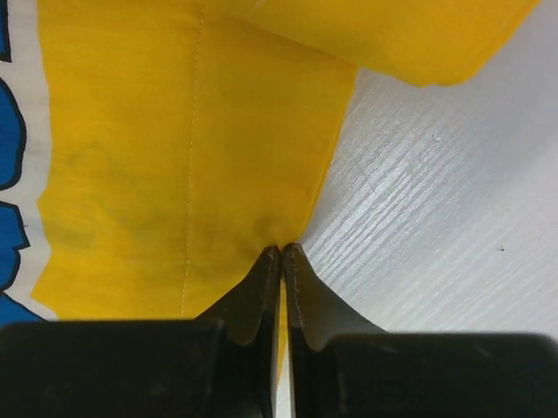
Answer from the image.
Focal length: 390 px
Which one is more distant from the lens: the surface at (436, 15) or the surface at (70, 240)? The surface at (70, 240), by depth.
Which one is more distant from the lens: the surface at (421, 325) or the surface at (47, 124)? The surface at (421, 325), by depth.
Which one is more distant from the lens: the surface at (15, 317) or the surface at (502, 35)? The surface at (15, 317), by depth.
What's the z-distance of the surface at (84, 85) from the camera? It's roughly 117 mm from the lens.
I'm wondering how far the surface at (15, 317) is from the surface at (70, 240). It's about 48 mm.
